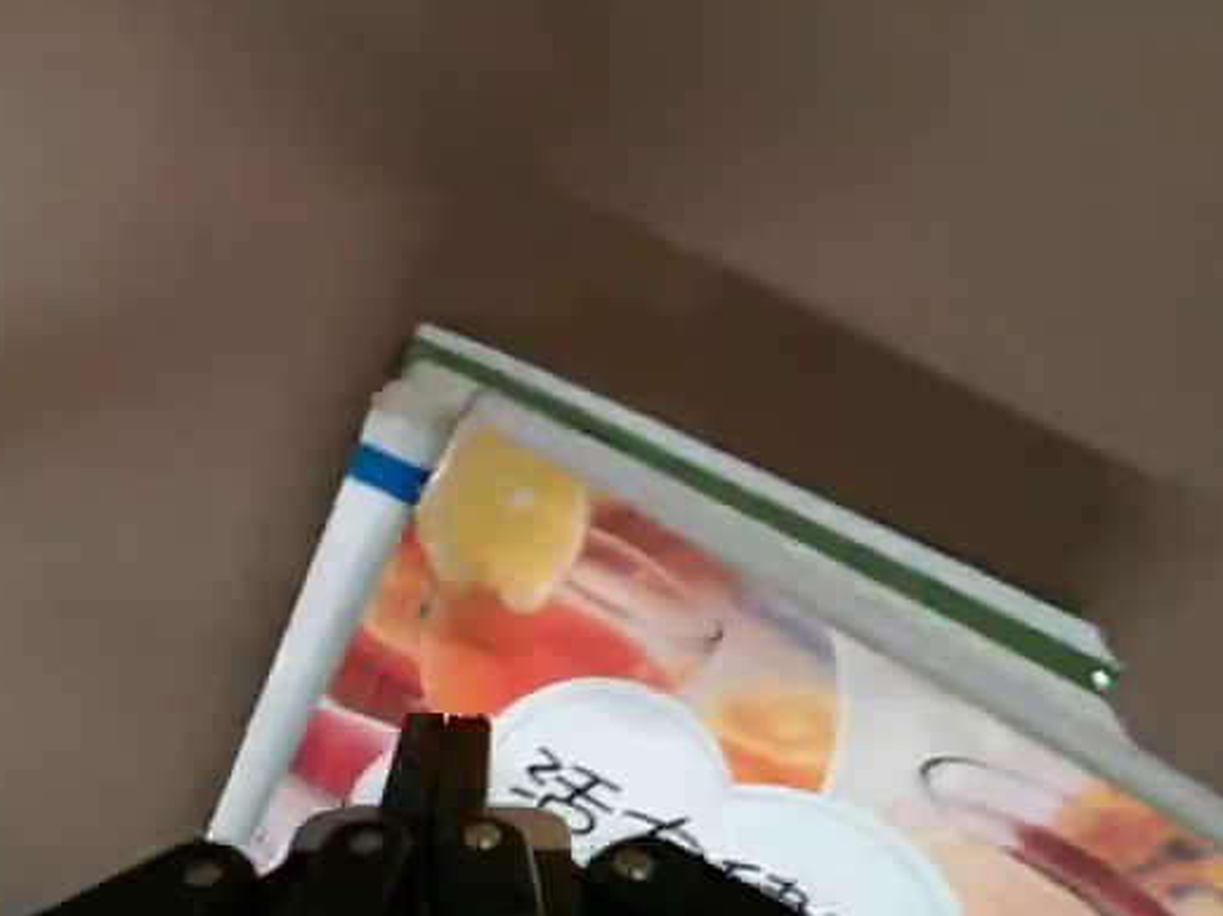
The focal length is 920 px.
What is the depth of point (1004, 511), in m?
0.203
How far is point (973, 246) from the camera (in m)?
0.187
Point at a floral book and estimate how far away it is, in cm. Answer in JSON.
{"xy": [681, 678], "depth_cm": 17.4}
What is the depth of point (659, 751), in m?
0.179
